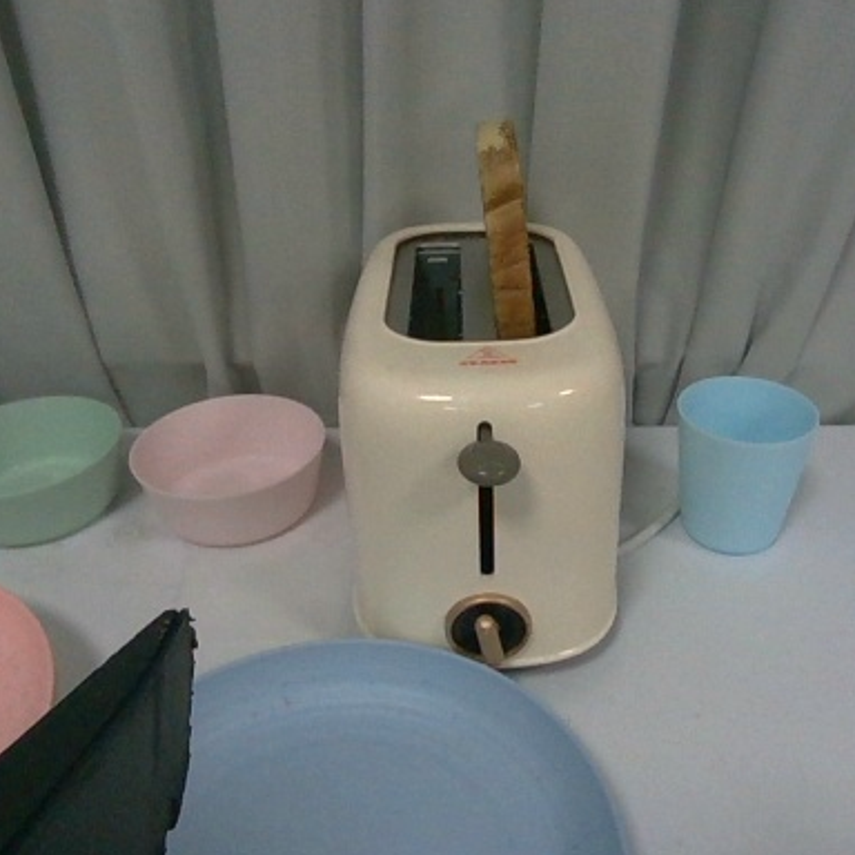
Would a gripper starting at the left edge of the image have less or more risk of hitting the blue cup than one at the right edge?
(A) more
(B) less
B
Which vertical edge of the frame is not the closest one to the blue cup, right or left?
(A) right
(B) left
B
